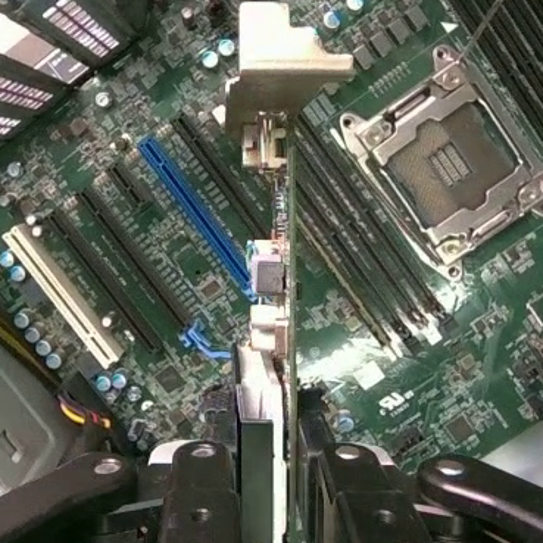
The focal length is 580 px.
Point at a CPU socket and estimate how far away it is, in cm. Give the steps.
Location: (448, 159)
Edge pixels: (404, 96), (497, 232)
Size in pixels = √((497 - 404)² + (232 - 96)²) = 165 px
Actual size ≈ 8.3 cm
Distance from the camera = focal length × actual size / size in pixels = 580 × 8.3 / 165 = 29.2 cm
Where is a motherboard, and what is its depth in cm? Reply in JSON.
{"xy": [471, 296], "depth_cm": 29.8}
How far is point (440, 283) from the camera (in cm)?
29.8
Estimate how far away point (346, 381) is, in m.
0.307
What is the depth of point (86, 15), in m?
0.220
